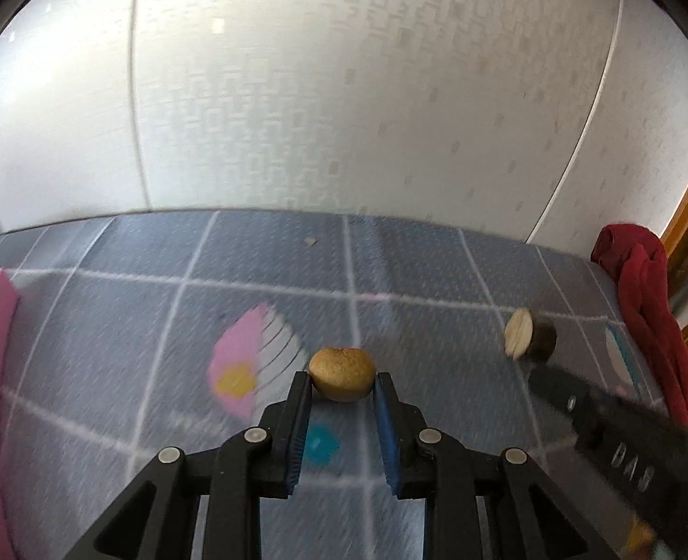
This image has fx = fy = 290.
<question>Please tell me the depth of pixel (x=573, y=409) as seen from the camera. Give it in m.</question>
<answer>0.091 m.</answer>
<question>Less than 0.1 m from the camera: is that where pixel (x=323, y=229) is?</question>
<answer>No.</answer>
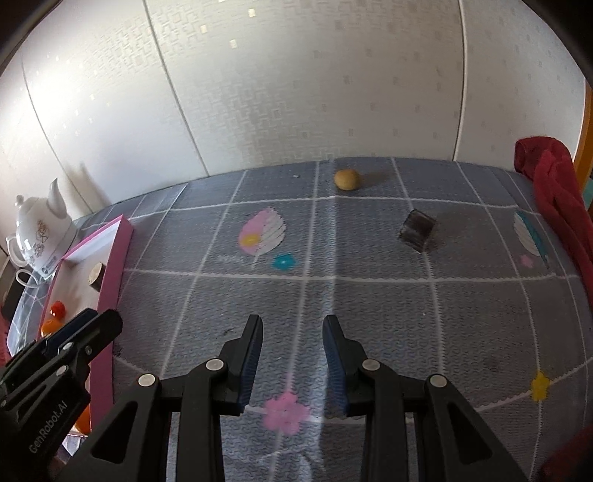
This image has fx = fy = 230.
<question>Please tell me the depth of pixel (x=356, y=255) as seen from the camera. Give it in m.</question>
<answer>0.193 m.</answer>
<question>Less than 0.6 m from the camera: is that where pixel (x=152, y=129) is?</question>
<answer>Yes.</answer>
